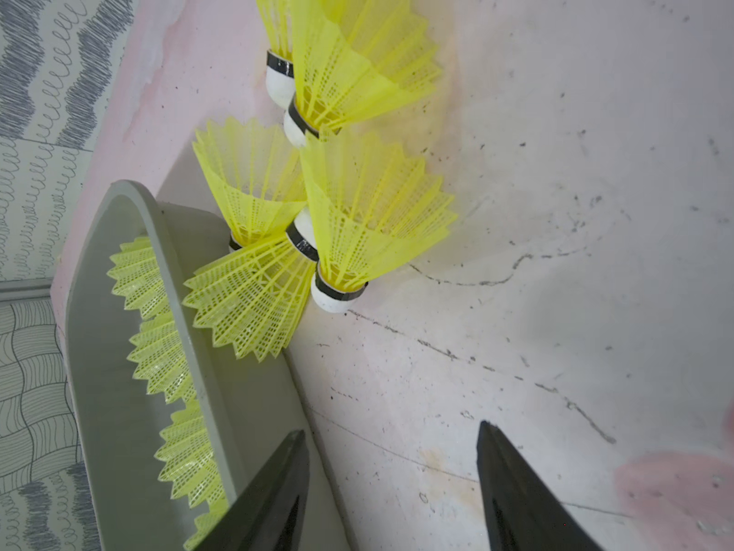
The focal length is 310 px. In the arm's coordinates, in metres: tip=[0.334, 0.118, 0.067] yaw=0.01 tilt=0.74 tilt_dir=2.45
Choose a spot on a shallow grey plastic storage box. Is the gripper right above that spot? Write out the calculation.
Shallow grey plastic storage box: pixel (252, 408)
Going straight down, the gripper lands at: (459, 389)
Offset right in the image ≈ -0.095 m
Offset up in the image ≈ -0.017 m
Image right, in the arm's axes = (cos(yaw), sin(yaw)) = (cos(0.01), sin(0.01)) = (1.000, 0.010)
Image up, in the arm's axes = (-sin(yaw), cos(yaw)) = (-0.010, 1.000)
Move = offset right × image right + offset up × image up = -0.095 × (1.000, 0.010) + (-0.017) × (-0.010, 1.000) = (-0.095, -0.018) m
Goal = tip + move = (0.334, 0.118) + (-0.095, -0.018) = (0.239, 0.100) m
Distance to move = √((-0.095)² + (-0.018)²) = 0.097 m
Lined up (within 0.02 m)? 0.097 ≥ 0.02, so no
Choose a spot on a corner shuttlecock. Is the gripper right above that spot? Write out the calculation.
Corner shuttlecock: pixel (136, 274)
Going straight down, the gripper lands at: (459, 389)
Offset right in the image ≈ -0.214 m
Offset up in the image ≈ 0.045 m
Image right, in the arm's axes = (cos(yaw), sin(yaw)) = (cos(0.01), sin(0.01)) = (1.000, 0.010)
Image up, in the arm's axes = (-sin(yaw), cos(yaw)) = (-0.010, 1.000)
Move = offset right × image right + offset up × image up = -0.214 × (1.000, 0.010) + 0.045 × (-0.010, 1.000) = (-0.214, 0.043) m
Goal = tip + move = (0.334, 0.118) + (-0.214, 0.043) = (0.120, 0.161) m
Distance to move = √((-0.214)² + 0.043²) = 0.218 m
Lined up (within 0.02 m)? 0.218 ≥ 0.02, so no
